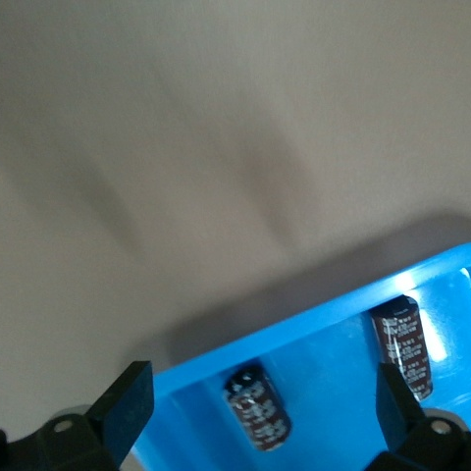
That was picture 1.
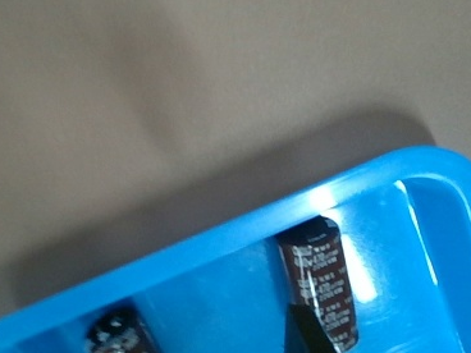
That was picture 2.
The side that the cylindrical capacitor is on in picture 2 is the right.
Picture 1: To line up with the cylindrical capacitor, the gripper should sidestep right.
